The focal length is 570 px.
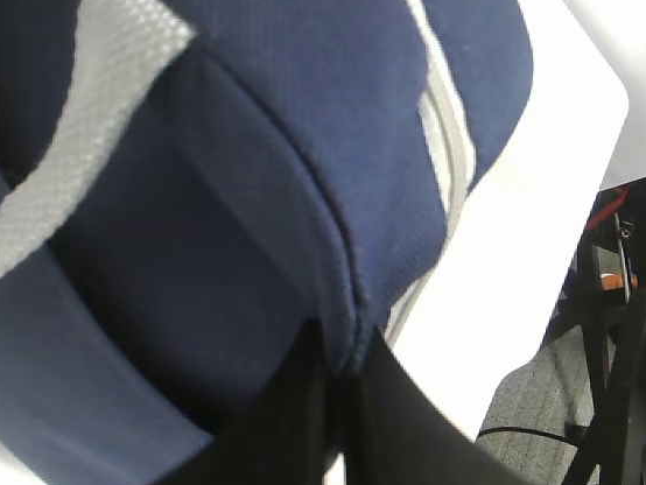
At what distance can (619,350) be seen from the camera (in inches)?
20.04

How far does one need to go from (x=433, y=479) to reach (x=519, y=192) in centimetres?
46.7

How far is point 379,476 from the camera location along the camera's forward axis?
66 millimetres

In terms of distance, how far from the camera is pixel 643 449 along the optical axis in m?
0.489

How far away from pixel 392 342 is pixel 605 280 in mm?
1153

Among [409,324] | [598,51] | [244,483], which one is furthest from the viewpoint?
[598,51]

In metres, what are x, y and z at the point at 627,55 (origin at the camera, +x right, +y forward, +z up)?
(0.344, 0.644, 0.212)

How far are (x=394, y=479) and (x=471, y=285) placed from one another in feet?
1.280

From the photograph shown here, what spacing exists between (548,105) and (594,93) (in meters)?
0.091

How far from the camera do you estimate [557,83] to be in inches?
22.62

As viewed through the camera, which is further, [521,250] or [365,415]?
[521,250]

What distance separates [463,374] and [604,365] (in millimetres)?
1236

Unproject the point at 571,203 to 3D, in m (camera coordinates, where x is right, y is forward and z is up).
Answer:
(0.234, 0.538, 0.037)

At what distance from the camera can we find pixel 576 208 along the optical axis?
539 millimetres

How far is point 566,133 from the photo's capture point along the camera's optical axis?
560 mm

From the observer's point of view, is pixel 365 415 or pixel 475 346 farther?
pixel 475 346

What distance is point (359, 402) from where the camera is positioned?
8.9cm

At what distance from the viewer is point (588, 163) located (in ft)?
1.866

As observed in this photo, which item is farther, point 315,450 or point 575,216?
point 575,216

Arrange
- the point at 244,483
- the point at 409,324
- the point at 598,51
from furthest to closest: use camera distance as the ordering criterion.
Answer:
the point at 598,51, the point at 409,324, the point at 244,483

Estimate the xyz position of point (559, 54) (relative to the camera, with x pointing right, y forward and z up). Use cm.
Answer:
(24.4, 59.0, 19.5)

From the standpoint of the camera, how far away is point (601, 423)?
1.633 ft
